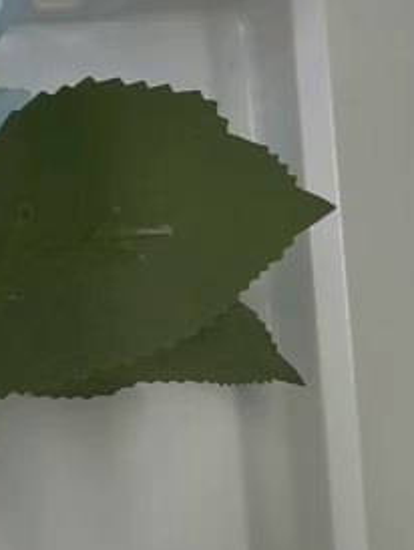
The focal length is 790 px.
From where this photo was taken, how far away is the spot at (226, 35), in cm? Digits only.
30
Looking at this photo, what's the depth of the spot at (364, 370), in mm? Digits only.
317
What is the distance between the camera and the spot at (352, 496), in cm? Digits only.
27
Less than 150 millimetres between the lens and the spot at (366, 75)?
no
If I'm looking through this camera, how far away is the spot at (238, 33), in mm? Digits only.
305
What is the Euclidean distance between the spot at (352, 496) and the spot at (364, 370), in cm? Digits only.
6
